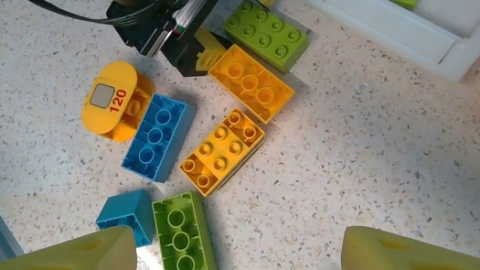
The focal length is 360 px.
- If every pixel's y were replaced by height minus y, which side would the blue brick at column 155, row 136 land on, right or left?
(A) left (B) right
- A
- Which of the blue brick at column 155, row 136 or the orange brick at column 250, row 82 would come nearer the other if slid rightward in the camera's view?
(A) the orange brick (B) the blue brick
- B
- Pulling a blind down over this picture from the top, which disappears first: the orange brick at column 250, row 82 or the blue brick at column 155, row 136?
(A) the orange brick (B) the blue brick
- A
